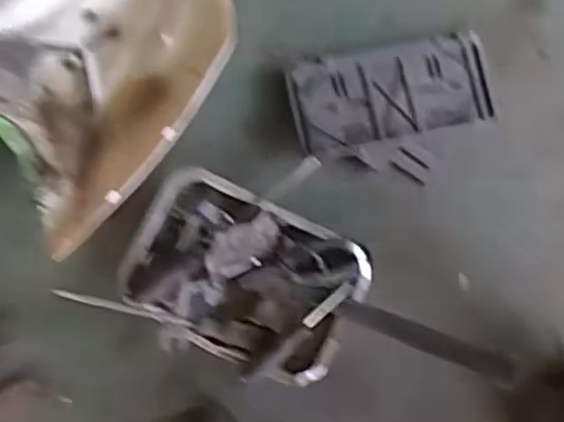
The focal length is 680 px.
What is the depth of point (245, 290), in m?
0.889
